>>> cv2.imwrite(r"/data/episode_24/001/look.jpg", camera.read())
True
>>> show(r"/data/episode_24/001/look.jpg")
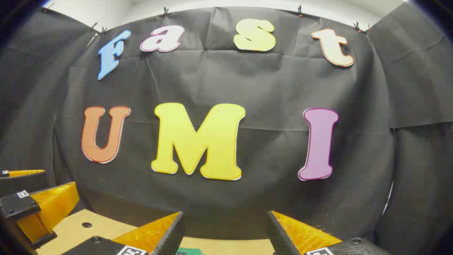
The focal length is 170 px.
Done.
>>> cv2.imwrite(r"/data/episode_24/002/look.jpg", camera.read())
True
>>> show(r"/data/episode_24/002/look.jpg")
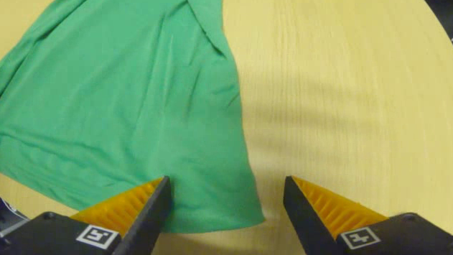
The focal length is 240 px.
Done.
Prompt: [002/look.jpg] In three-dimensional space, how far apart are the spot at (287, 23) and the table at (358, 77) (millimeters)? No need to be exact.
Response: 107

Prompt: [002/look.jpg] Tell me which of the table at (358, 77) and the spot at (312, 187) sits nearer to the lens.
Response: spot at (312, 187)

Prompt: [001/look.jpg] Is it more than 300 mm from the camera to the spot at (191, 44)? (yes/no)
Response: yes

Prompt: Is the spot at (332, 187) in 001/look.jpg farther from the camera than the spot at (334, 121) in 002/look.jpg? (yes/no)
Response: yes

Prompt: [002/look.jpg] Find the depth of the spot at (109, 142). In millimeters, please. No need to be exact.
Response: 184

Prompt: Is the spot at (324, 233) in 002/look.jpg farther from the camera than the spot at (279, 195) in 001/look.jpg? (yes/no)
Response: no

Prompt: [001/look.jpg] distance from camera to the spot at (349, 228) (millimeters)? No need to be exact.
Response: 470

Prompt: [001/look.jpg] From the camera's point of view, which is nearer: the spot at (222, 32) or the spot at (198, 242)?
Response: spot at (198, 242)

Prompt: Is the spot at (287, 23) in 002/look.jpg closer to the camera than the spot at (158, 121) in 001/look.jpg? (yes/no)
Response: yes

